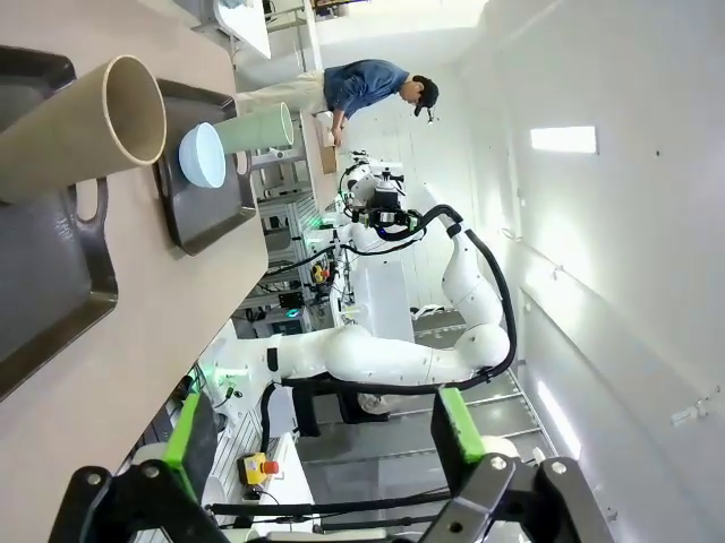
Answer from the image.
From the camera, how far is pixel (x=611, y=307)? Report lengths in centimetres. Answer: 230.6
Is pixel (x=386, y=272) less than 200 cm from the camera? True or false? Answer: False.
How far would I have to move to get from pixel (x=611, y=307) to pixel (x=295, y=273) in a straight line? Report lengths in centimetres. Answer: 207.5
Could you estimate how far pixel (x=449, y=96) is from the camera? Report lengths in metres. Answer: 4.303
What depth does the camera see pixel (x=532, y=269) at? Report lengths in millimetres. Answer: 3583
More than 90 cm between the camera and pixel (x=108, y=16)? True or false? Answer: False.
